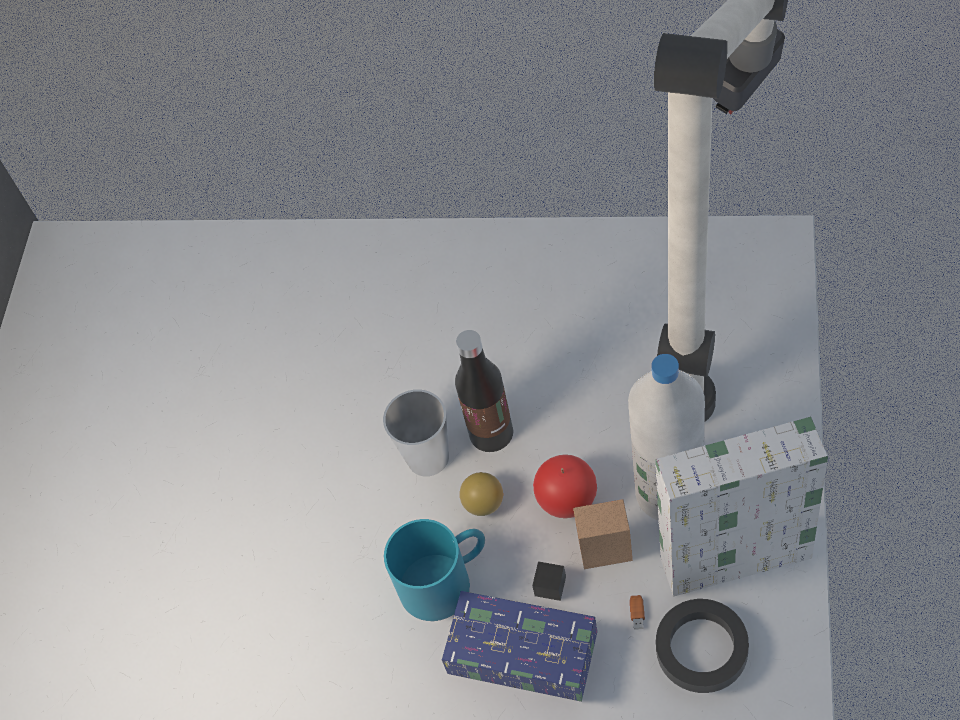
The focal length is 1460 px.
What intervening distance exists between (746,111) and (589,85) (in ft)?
1.215

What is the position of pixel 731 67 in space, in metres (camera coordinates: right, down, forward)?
(0.324, -0.377, 1.876)

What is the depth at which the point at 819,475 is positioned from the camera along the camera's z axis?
1.616m

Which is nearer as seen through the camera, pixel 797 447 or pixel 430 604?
pixel 797 447

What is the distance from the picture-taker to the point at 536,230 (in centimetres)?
213.1

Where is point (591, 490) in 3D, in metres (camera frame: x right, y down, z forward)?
(0.141, 0.165, 1.837)

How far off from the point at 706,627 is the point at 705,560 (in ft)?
0.322

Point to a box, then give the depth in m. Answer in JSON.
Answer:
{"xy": [603, 534], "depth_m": 1.761}

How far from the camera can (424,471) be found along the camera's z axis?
1.922 metres

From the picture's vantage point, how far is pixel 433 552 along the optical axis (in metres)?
1.865

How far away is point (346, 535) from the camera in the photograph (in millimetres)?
1907

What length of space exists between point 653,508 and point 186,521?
0.622 metres

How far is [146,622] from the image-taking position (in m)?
1.877

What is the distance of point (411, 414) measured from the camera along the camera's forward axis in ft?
6.285

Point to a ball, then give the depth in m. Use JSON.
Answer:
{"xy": [481, 494], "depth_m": 1.854}

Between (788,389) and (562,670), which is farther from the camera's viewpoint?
(788,389)

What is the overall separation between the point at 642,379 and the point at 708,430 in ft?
0.923

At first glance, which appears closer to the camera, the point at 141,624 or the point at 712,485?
the point at 712,485

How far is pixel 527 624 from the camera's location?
5.763 ft
